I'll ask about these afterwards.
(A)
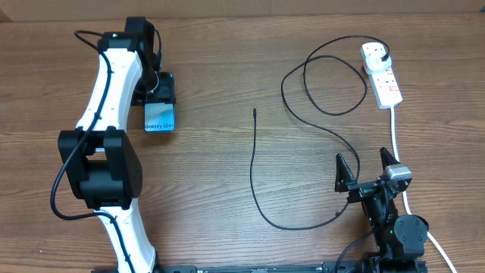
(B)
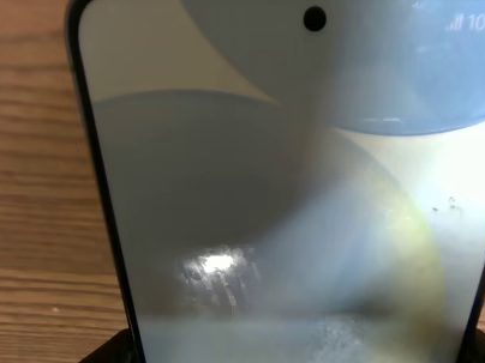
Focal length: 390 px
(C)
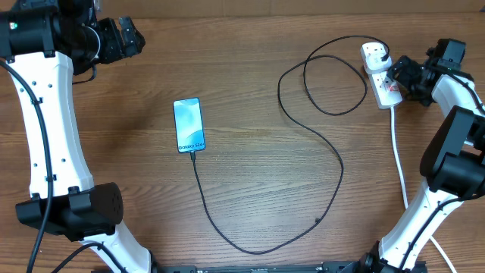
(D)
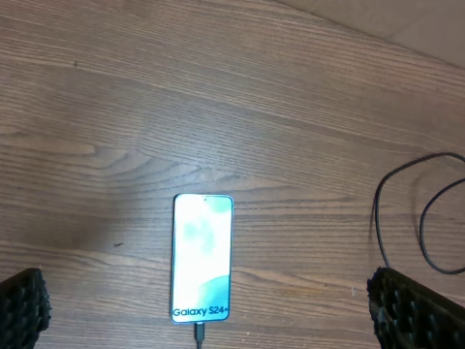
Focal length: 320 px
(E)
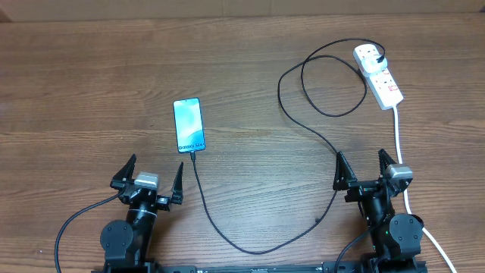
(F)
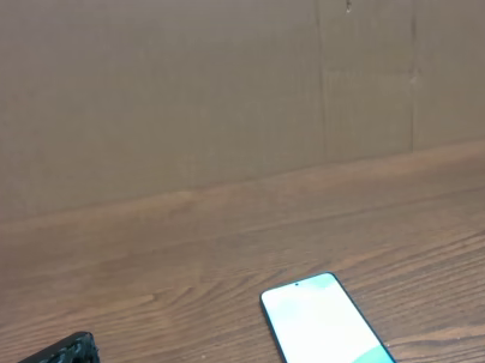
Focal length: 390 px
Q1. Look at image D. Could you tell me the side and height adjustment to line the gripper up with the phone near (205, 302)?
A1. 0.9 centimetres right and 24.1 centimetres down

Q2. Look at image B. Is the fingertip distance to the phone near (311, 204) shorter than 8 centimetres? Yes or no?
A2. Yes

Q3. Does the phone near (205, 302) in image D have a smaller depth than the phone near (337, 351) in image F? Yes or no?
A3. No

